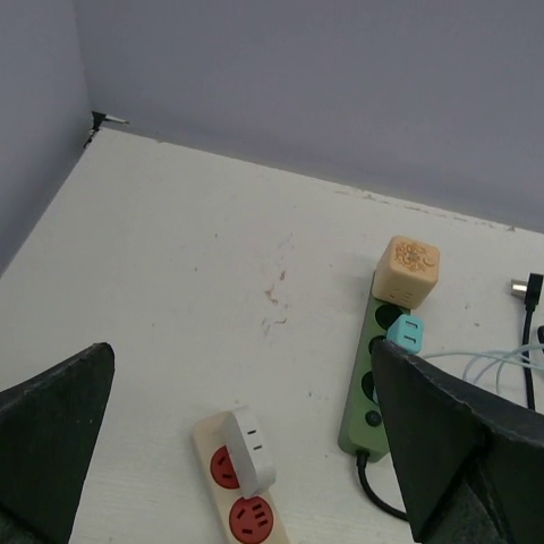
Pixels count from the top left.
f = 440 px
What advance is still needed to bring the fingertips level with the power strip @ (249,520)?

Roughly 8 mm ahead of the tips.

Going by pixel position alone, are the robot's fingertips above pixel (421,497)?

Yes.

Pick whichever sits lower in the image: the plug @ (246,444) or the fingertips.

The plug @ (246,444) is lower in the image.

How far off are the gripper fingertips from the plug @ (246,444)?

Estimated at 211 mm.

